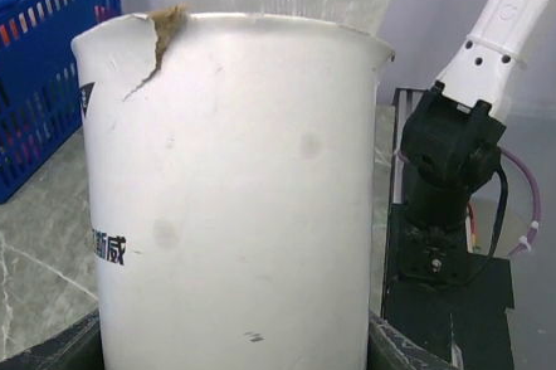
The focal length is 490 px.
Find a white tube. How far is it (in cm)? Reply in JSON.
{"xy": [230, 152], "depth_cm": 8.2}
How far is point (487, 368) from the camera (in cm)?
42.6
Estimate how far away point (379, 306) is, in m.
0.480
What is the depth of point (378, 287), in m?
0.496
